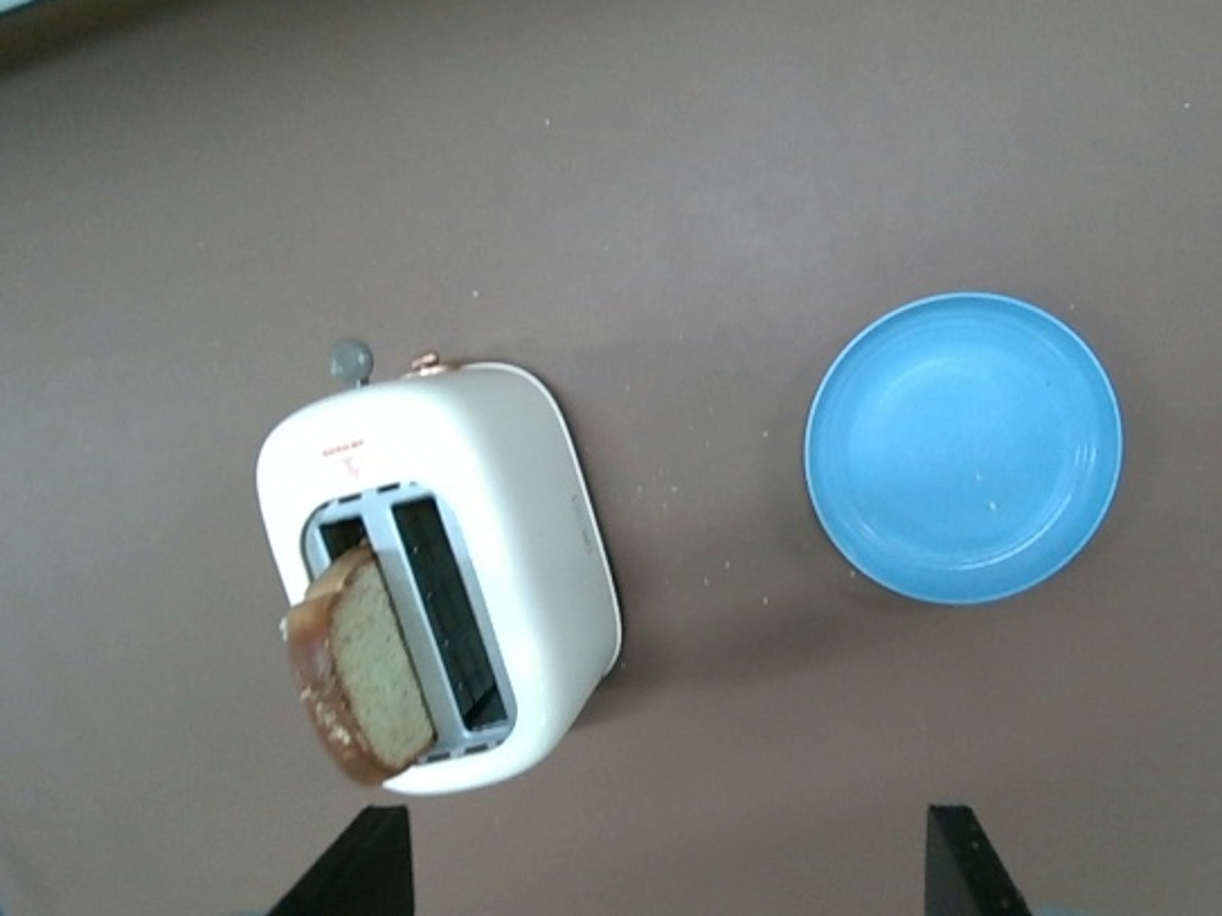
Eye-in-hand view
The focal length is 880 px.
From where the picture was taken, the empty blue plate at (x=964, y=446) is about 57.0 cm away.
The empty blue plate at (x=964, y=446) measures 20.1 cm across.
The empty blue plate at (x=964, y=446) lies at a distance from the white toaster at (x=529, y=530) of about 28.4 cm.
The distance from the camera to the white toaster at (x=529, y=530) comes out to 47.2 cm.
